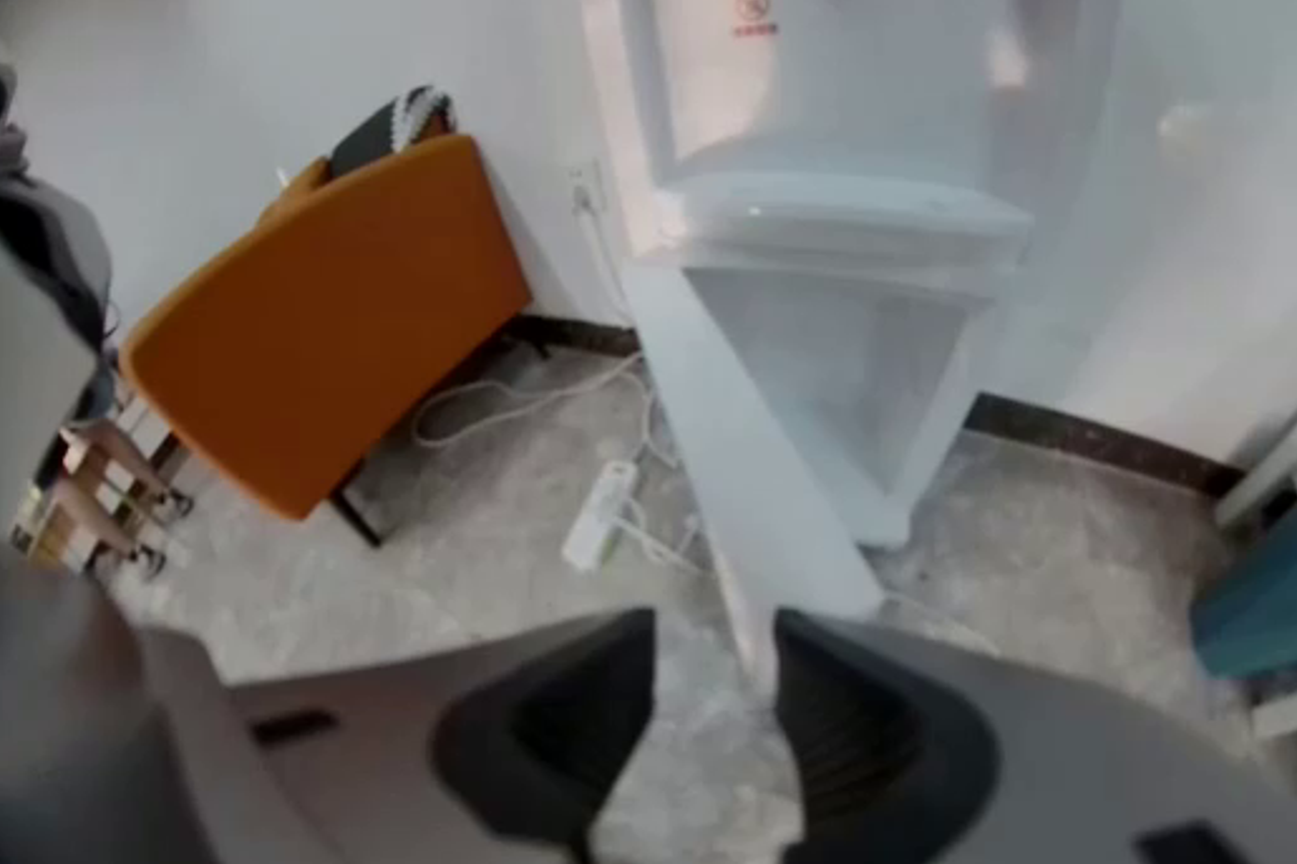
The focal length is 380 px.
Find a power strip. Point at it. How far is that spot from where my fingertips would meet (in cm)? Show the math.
Where the fingertips would meet: at (683, 608), depth ≈ 10.7 cm
Power strip: at (588, 542), depth ≈ 53.9 cm
Forward = object depth - fingertip depth = 53.9 - 10.7 = 43.2 cm
Right of the fingertips ≈ -17.0 cm
Down from the fingertips ≈ 11.5 cm
Distance = √(forward² + right² + down²) = √(43.2² + (-17.0)² + 11.5²) = 47.8 cm
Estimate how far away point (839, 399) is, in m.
0.57
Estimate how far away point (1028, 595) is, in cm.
42.6
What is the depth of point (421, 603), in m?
0.51
